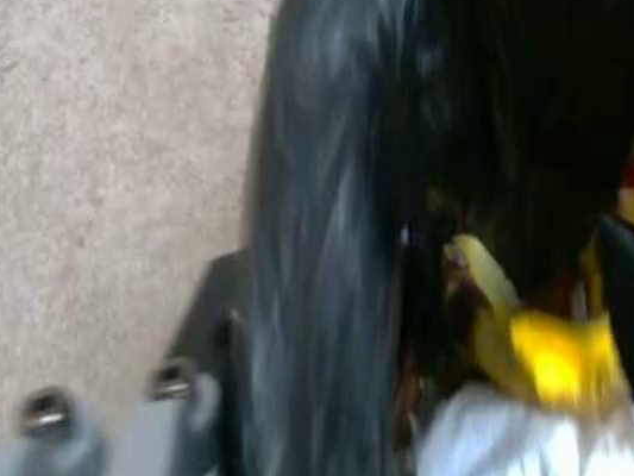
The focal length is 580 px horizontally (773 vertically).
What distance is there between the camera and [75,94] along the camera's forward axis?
1.155ft

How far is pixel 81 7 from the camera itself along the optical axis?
0.367 meters

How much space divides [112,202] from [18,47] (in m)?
0.096

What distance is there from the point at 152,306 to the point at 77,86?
11.3 centimetres

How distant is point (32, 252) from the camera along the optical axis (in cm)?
32.6

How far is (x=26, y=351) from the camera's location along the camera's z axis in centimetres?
31.2

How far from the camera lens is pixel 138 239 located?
32.8 centimetres

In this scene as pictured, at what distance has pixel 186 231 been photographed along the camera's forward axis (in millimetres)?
330

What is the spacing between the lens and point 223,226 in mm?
332

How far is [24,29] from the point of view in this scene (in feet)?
1.189

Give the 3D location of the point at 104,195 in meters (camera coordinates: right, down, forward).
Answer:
(-0.117, -0.017, 0.335)

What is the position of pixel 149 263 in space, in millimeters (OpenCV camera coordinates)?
(-90, 11, 324)

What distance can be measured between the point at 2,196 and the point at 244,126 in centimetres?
13.3

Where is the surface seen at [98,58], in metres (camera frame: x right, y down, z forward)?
(-0.128, -0.080, 0.359)

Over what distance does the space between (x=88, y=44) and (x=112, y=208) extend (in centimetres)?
8.3

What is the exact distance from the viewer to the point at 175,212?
33.3 cm
